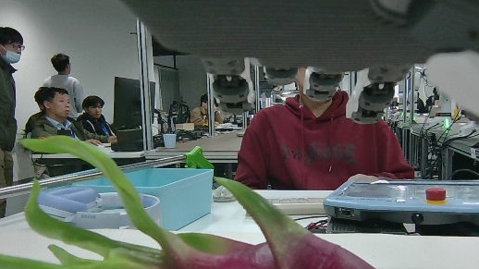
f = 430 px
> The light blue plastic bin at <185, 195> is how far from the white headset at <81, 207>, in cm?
24.9 centimeters
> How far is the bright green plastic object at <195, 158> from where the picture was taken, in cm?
122.1 centimeters
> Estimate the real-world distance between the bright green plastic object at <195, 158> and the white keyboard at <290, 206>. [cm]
37.8 centimeters
